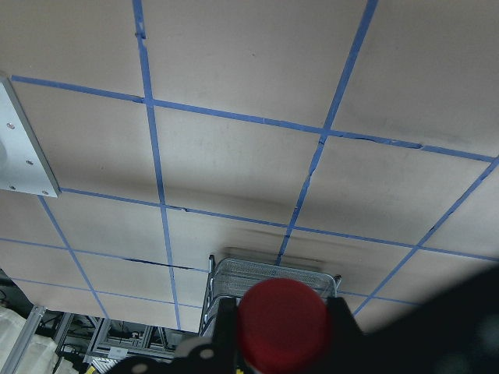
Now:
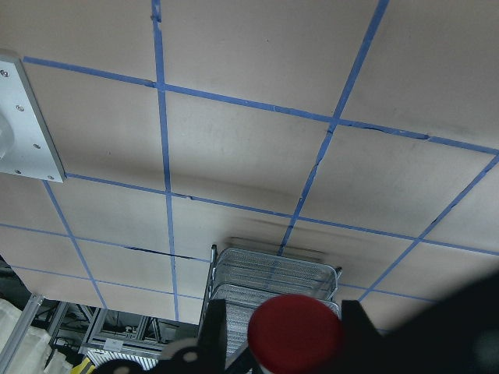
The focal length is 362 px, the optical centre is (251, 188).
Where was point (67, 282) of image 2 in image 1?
[68, 293]
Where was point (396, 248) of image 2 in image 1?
[395, 255]
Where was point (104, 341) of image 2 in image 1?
[108, 350]
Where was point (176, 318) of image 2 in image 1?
[178, 326]
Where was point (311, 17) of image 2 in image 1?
[296, 31]
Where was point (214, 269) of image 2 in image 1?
[212, 279]
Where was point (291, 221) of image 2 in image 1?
[287, 231]
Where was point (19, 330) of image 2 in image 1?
[22, 340]
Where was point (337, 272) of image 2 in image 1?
[337, 280]
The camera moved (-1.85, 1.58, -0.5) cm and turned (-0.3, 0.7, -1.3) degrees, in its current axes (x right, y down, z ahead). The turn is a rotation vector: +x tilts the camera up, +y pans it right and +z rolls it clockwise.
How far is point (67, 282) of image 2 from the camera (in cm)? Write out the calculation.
Same point in image 1: (68, 293)
Lens distortion: small
Without the rotation = (68, 293) rotated by (0.3, -0.7, 1.3) degrees = (60, 287)
Disparity in x = 60 - 67 = -7 px, too small to triangulate
Depth by eye: about 107.2 cm
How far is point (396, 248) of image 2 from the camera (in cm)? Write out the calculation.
Same point in image 1: (395, 255)
Lens distortion: small
Without the rotation = (395, 255) rotated by (0.3, -0.7, 1.3) degrees = (388, 256)
Disparity in x = 388 - 396 = -8 px, too small to triangulate
Depth by eye: about 71.5 cm
